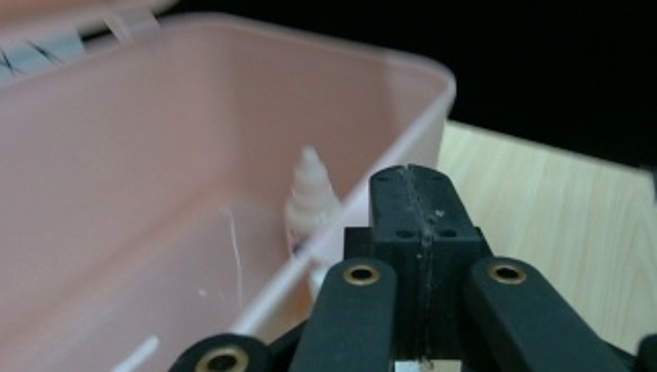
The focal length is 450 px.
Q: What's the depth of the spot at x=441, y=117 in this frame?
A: 0.171 metres
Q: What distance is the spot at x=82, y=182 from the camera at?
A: 0.225 metres
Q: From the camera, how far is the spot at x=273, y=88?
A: 0.255 metres
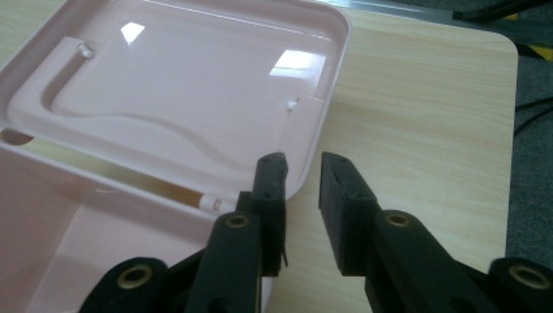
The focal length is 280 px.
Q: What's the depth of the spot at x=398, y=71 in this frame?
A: 0.292 metres
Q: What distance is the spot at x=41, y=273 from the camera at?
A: 0.262 metres
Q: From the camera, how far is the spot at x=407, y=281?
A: 0.051 metres
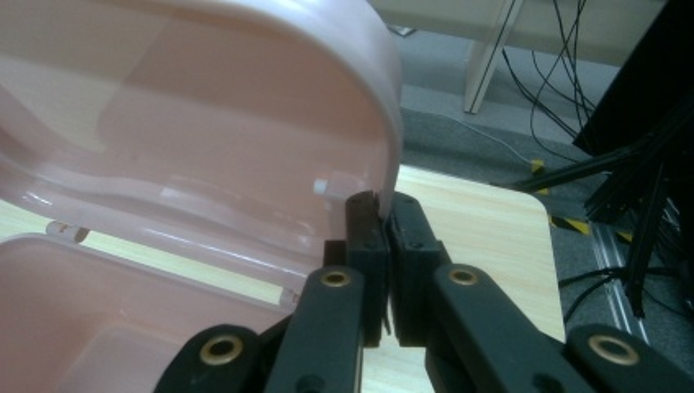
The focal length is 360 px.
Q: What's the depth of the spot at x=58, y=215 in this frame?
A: 0.191 metres
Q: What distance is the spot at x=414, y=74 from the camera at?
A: 1.776 metres
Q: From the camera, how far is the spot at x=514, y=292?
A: 0.339 metres
